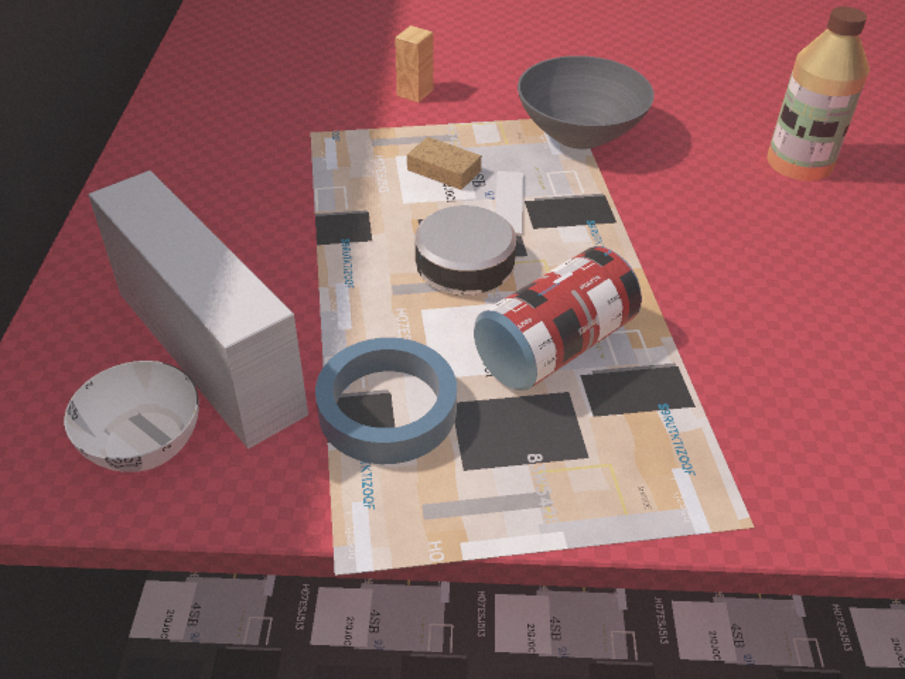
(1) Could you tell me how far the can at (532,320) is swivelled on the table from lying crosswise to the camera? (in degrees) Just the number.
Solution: 41
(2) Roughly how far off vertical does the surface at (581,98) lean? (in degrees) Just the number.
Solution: 45
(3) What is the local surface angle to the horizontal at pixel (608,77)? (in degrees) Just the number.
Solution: 60
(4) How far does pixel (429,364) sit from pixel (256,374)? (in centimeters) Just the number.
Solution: 13
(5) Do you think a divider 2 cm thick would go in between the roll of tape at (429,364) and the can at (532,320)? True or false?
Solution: true
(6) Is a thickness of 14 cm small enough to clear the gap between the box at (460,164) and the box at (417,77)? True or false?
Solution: false
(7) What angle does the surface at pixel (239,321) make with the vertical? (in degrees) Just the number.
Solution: 90
